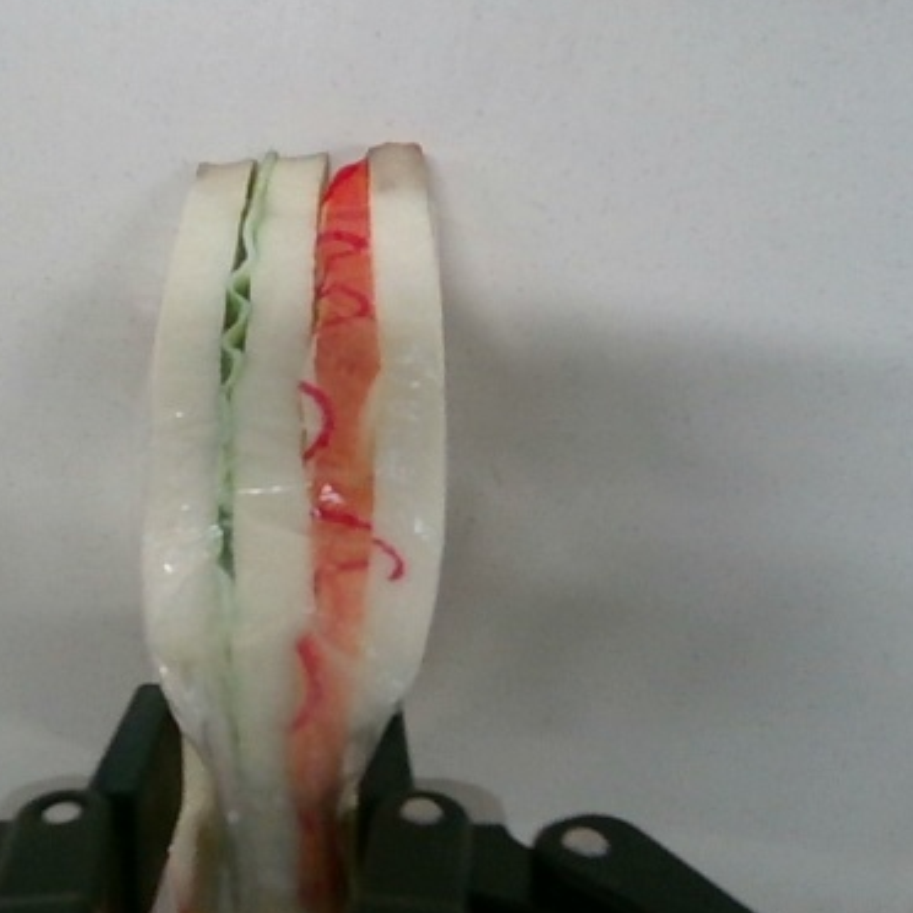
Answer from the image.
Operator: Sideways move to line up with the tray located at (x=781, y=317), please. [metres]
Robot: Best guess: 0.106 metres right.
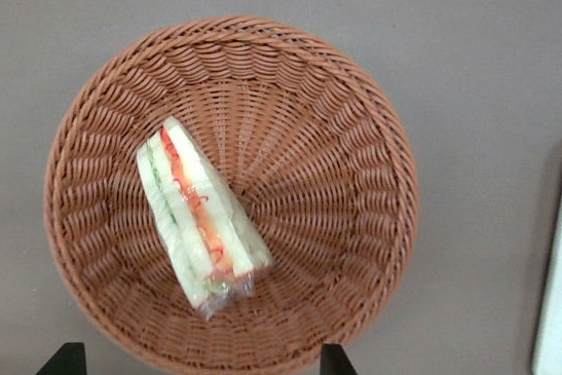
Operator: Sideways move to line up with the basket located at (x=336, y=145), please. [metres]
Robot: Best guess: 0.099 metres right.
